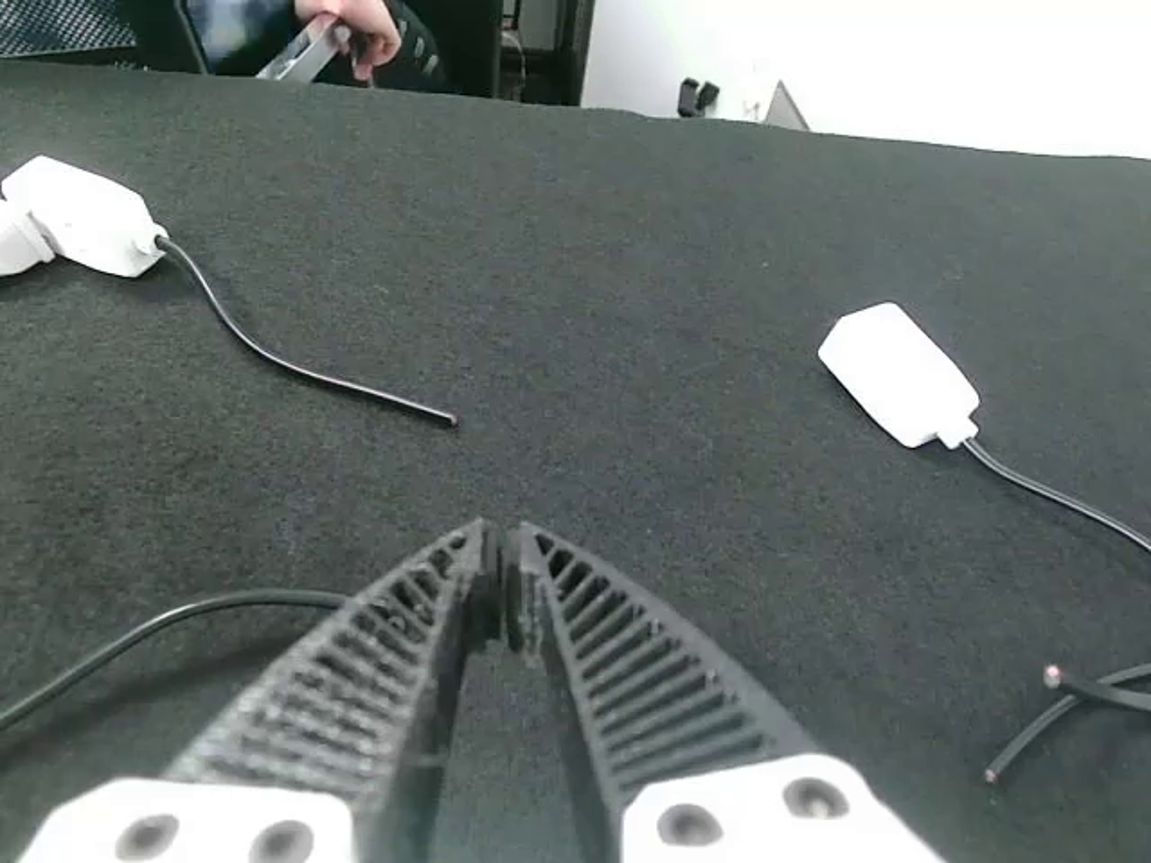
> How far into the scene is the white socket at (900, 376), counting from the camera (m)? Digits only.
0.27
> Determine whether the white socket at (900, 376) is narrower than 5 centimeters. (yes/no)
Yes.
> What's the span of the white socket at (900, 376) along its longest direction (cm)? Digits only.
6
